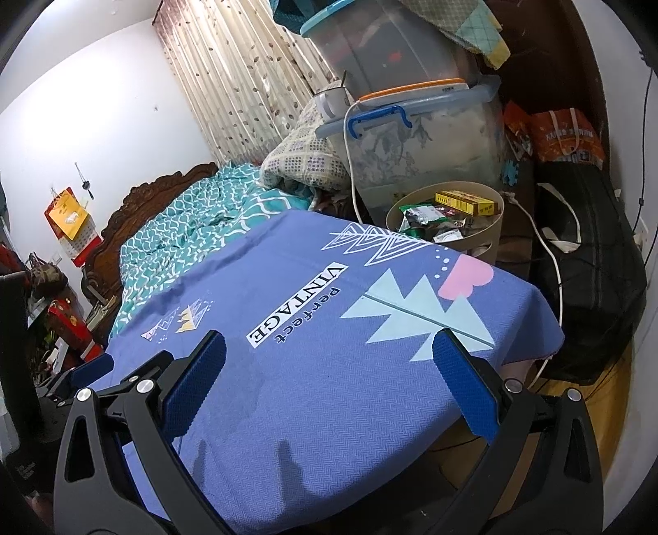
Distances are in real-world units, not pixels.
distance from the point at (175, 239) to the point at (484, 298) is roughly 167.0 centimetres
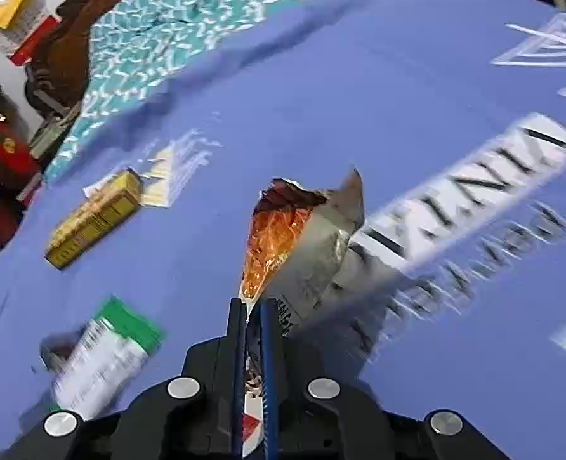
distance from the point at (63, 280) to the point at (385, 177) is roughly 32.6 centimetres
